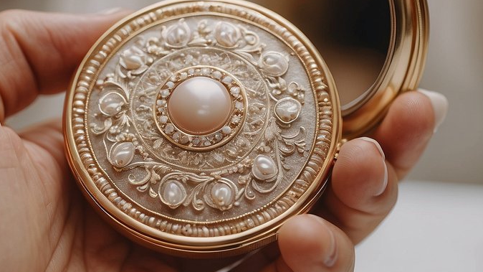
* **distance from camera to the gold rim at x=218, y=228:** 178 mm
